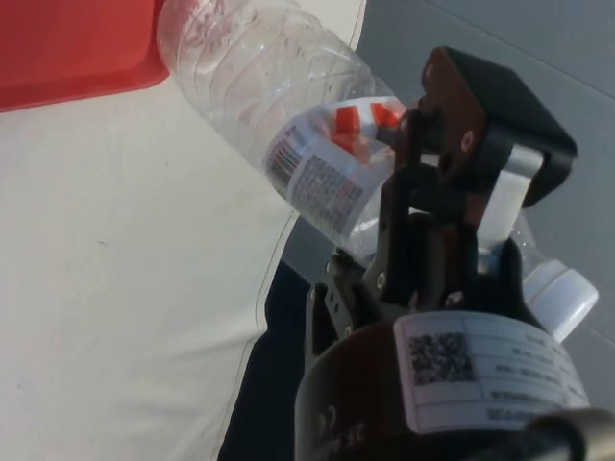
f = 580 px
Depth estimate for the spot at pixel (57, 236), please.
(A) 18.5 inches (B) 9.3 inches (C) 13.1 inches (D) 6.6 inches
(A) 18.5 inches
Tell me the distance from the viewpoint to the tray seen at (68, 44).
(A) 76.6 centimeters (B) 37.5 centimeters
(B) 37.5 centimeters
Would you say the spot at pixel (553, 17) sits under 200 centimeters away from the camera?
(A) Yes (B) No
(A) Yes
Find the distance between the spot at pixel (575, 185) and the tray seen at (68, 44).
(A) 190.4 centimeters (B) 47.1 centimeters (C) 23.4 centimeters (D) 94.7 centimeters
(D) 94.7 centimeters
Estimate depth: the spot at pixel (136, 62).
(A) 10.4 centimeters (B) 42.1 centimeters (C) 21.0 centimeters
(B) 42.1 centimeters
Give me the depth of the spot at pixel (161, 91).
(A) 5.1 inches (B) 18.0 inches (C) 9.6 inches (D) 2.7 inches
(B) 18.0 inches
